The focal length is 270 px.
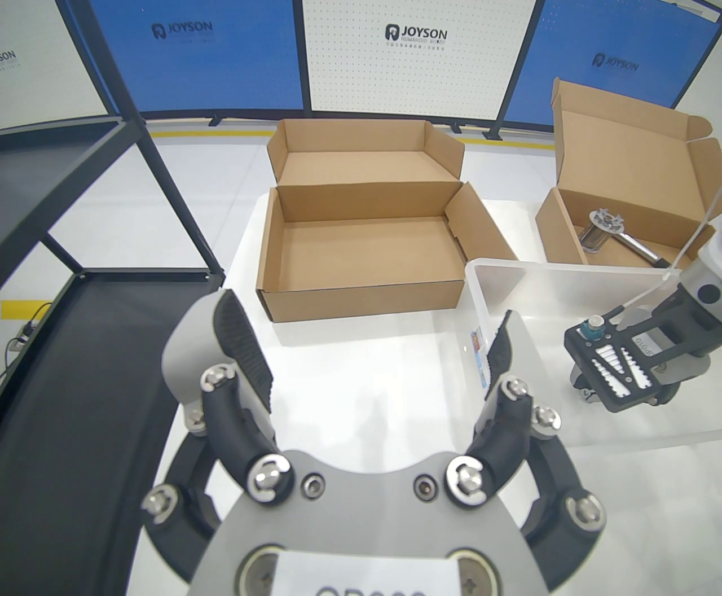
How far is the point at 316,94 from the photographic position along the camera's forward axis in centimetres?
171.1

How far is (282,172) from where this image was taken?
47.0cm

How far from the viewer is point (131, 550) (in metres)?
0.312

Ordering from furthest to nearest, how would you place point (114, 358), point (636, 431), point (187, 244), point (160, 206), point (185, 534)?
point (160, 206) > point (187, 244) > point (114, 358) > point (636, 431) > point (185, 534)

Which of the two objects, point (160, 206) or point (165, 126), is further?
point (165, 126)

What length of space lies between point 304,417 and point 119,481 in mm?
335

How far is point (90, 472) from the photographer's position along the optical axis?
0.370 m

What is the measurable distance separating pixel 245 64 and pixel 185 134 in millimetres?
687

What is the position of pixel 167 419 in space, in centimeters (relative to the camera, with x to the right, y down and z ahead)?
(-31.1, 19.7, 42.9)

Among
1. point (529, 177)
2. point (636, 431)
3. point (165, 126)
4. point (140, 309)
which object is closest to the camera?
point (636, 431)

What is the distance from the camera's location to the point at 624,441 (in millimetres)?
275

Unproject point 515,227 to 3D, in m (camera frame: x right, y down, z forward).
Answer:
(0.293, -0.133, 0.488)

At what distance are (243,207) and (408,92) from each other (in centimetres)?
129.7

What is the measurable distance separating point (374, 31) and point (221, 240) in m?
1.474

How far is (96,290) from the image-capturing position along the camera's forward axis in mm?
599

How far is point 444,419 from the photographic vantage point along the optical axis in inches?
11.29

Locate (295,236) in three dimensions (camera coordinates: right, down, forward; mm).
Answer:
(-98, -102, 439)

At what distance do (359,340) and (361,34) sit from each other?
6.375 feet

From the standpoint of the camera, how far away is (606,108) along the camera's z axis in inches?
19.30

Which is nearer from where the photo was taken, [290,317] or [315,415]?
[315,415]

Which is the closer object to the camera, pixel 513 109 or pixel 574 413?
pixel 574 413

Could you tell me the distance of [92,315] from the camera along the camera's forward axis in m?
0.555

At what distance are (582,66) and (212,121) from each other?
265.5 centimetres
